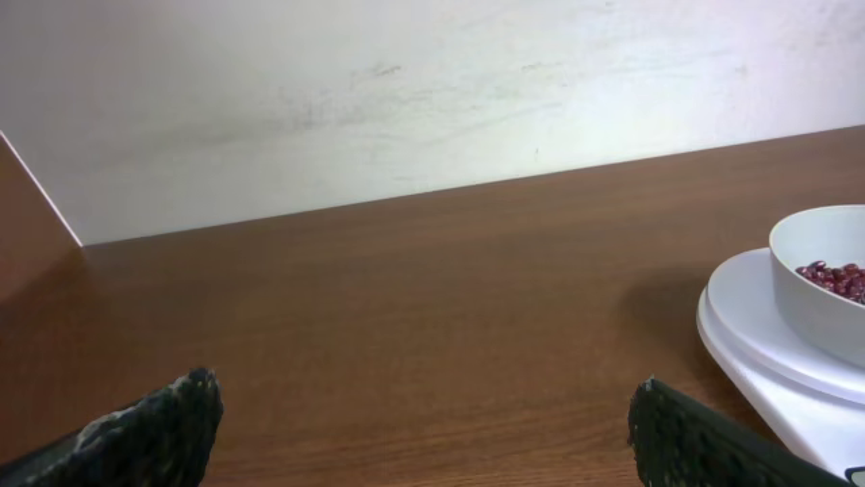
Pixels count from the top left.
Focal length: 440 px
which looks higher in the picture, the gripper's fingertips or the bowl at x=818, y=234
the bowl at x=818, y=234
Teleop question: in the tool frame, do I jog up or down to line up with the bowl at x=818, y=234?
down
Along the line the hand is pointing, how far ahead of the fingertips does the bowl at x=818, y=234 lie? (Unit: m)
approx. 0.191 m
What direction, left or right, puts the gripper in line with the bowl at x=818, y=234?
right
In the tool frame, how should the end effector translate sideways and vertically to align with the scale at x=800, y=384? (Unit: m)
0.205 m to the right; 0.104 m down
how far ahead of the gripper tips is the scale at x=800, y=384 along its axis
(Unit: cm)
approx. 11.3 cm
